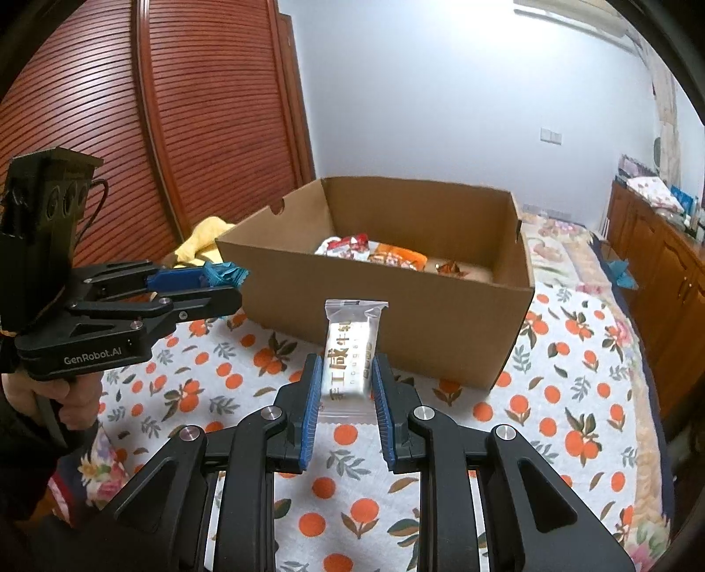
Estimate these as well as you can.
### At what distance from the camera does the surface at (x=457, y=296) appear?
Around 17.4 cm.

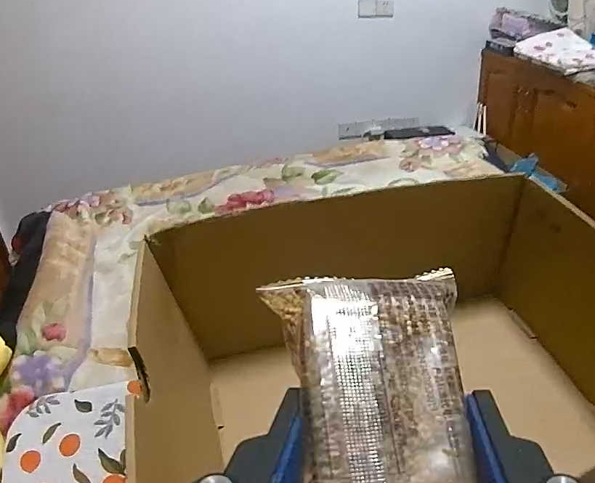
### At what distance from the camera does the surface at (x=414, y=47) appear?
Around 195.9 cm.

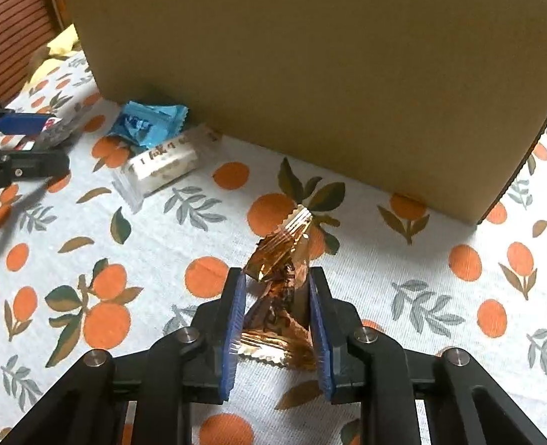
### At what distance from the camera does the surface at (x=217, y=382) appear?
Around 6.9 cm.

